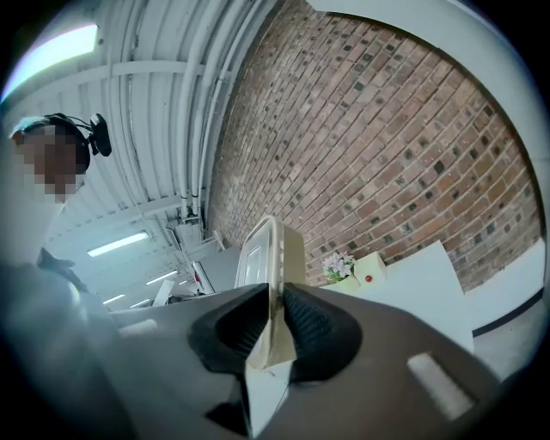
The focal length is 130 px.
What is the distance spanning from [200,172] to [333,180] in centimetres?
162.0

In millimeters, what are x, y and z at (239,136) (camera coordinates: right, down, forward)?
(-322, -754, 1043)

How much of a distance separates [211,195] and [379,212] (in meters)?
2.13

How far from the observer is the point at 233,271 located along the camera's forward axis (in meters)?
1.36

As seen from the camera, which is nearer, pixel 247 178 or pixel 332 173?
pixel 332 173

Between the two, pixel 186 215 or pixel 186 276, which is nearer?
pixel 186 215

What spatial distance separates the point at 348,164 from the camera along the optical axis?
53.1 cm

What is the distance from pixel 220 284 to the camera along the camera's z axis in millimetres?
1211

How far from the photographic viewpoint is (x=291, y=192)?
0.82 metres

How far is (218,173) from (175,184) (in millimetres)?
1007

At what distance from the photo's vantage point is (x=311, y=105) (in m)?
0.54

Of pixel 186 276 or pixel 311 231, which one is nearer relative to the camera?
pixel 311 231

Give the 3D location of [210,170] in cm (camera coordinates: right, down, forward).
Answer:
(-94.5, -71.0, 172.3)

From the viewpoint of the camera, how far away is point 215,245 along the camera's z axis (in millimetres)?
2138

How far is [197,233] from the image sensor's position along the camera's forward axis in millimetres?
2882

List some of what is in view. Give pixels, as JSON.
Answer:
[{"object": "container", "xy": [278, 257]}]

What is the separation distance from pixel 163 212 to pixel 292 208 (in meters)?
2.69

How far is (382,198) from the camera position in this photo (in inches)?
18.31
